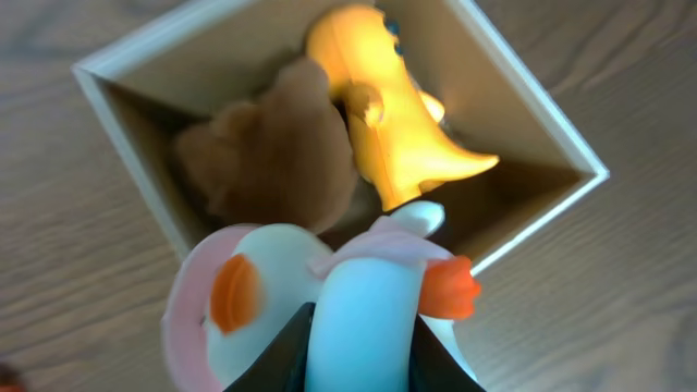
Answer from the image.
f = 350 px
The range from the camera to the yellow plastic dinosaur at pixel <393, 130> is 0.21 metres.
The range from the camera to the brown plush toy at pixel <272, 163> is 0.19 metres.
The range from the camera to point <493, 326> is 0.25 metres.
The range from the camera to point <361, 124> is 0.21 metres.
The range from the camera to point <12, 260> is 0.25 metres.
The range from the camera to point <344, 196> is 0.20 metres.
